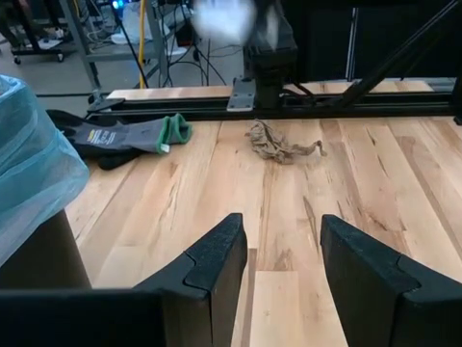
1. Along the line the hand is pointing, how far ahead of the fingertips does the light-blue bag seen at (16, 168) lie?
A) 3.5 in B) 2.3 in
B) 2.3 in
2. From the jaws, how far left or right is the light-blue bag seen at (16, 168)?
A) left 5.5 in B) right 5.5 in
A) left 5.5 in
